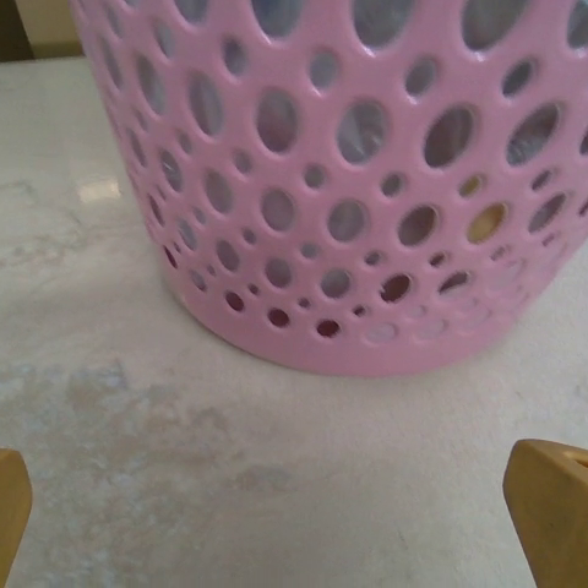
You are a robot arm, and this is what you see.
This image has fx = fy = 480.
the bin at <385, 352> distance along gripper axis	7.8 centimeters.
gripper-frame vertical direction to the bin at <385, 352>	Down.
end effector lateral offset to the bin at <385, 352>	Right 4.5 centimeters.
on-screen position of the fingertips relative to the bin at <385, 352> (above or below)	Below.
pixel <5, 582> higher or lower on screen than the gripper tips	Lower.
